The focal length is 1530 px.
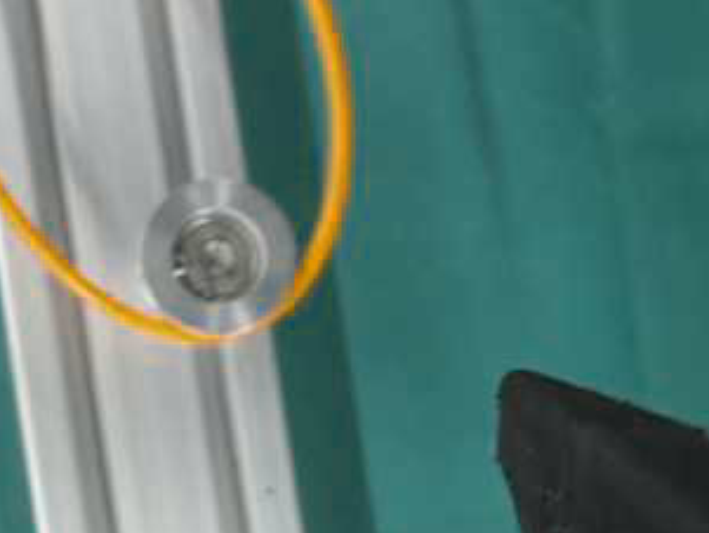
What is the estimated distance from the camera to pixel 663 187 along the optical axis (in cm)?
41.0

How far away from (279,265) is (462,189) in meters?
0.095

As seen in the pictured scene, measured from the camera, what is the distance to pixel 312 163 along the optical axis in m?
0.391

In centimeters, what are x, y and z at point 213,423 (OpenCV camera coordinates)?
(-3.3, 3.6, 35.2)

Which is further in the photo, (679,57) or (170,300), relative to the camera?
(679,57)

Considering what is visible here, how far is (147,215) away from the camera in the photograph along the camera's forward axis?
1.156 ft

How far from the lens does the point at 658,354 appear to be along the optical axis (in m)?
0.405

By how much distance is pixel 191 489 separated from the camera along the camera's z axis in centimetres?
34.9

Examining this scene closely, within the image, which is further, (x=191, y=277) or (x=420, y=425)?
(x=420, y=425)

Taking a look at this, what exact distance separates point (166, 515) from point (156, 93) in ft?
0.321

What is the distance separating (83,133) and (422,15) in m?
0.100

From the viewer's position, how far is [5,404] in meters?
0.369

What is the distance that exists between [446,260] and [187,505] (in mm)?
97

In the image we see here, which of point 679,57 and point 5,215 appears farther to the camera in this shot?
point 679,57

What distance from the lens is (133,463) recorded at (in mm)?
346

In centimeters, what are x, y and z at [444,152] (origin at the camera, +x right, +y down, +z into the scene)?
(2.3, -2.9, 39.9)

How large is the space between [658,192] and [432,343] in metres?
0.073

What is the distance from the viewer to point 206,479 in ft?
1.148

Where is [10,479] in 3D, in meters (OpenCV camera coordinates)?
(-0.084, 0.052, 0.368)

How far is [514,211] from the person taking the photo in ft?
1.316
